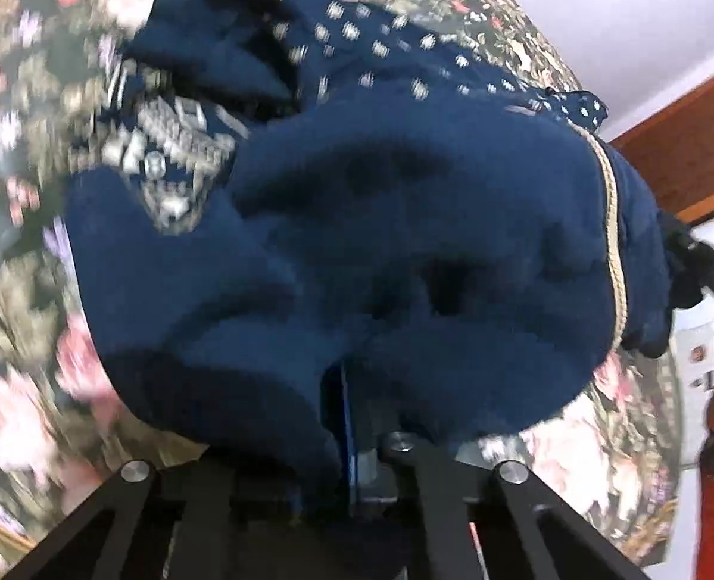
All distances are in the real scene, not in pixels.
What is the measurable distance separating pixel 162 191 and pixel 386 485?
0.171 m

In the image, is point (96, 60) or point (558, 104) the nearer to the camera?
point (96, 60)

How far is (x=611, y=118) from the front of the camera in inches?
68.05

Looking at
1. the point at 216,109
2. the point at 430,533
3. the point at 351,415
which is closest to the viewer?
the point at 430,533

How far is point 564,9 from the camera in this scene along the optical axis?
3.650ft

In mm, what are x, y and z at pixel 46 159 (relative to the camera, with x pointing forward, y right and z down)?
(121, -149, -63)

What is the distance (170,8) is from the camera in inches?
6.26

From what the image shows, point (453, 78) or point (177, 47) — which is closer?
point (177, 47)

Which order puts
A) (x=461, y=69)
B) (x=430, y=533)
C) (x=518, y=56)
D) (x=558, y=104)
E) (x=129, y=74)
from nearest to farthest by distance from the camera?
(x=430, y=533) < (x=129, y=74) < (x=461, y=69) < (x=558, y=104) < (x=518, y=56)

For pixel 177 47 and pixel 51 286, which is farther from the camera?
pixel 177 47

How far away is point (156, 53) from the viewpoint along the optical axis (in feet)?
0.514

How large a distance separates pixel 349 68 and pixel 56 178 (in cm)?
17.8

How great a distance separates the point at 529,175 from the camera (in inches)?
3.84

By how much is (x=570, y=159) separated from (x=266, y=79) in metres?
0.176

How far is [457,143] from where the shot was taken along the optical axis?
3.78 inches

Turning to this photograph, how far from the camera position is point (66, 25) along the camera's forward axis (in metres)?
0.120

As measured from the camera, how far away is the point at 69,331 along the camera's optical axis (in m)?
0.129

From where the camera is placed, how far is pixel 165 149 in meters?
0.171

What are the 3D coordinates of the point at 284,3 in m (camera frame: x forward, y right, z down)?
(0.164, -0.039, -0.169)

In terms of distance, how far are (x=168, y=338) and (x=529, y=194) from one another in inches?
4.07

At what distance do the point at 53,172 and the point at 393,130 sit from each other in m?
0.160

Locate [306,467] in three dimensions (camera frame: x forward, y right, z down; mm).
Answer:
(79, -11, 42)

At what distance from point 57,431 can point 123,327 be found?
10.5 centimetres
